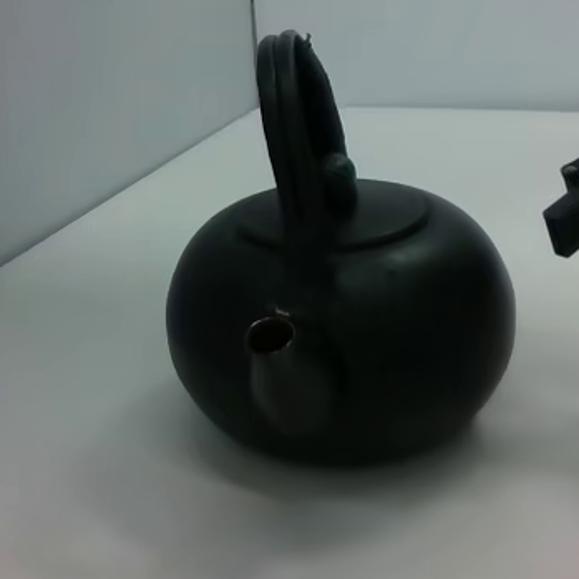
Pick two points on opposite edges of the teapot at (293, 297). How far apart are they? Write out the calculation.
Real size: about 11.5 cm
Opposite edges: (189, 393), (414, 188)
Size in pixels = sqrt((414 - 189)^2 + (393 - 188)^2) = 304 px
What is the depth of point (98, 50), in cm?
66.2
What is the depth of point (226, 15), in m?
0.802
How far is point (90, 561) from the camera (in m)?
0.347
